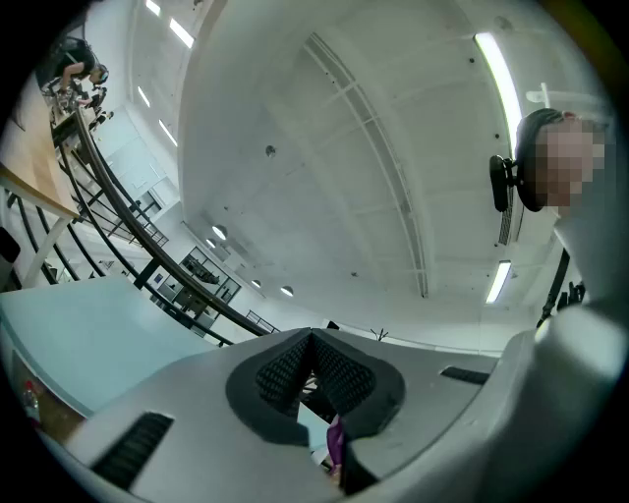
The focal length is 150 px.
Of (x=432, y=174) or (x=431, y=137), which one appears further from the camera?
(x=432, y=174)

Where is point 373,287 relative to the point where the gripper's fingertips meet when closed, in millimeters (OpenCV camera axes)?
(1839, 1043, 4254)

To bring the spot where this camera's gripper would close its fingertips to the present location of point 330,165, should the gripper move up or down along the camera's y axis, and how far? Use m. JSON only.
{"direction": "up", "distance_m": 1.680}

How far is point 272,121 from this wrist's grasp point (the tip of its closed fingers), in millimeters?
3302

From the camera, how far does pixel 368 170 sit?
7.483 feet

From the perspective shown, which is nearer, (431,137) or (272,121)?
(431,137)

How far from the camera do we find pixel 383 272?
12.579 feet

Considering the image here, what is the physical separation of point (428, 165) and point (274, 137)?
2.687m

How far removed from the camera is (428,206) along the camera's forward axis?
2100 millimetres

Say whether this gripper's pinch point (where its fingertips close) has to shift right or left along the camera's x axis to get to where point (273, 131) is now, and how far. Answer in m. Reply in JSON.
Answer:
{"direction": "left", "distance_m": 0.769}

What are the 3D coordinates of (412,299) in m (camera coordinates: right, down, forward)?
(2.766, 1.333, 3.656)

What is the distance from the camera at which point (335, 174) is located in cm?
263.6

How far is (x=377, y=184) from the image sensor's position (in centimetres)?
237.1

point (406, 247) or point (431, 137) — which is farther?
point (406, 247)

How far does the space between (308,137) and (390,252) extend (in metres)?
3.010

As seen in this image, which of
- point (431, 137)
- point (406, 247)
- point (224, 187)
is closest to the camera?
point (431, 137)

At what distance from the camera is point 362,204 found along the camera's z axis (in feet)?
9.343

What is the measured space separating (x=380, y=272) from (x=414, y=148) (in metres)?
3.090

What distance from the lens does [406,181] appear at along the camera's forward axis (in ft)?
6.645

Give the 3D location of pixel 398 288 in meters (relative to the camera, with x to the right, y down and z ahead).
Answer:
(2.377, 1.027, 3.814)

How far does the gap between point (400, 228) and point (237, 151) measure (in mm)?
3760

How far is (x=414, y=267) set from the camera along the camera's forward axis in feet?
10.305

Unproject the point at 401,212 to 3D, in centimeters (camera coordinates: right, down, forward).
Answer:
(161.0, -73.2, 247.3)

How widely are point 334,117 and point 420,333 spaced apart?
547.1 cm

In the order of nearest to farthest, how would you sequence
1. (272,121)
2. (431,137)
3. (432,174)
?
(431,137)
(432,174)
(272,121)

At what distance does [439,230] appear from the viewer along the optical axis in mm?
2244

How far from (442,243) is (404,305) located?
224.4cm
